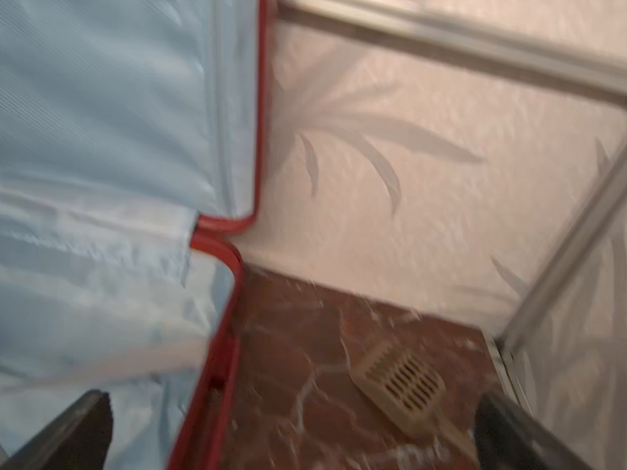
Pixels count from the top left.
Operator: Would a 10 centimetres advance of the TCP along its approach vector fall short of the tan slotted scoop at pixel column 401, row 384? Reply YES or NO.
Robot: YES
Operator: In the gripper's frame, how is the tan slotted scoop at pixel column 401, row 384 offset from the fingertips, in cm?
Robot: right 13.1 centimetres; down 30.4 centimetres; forward 24.4 centimetres
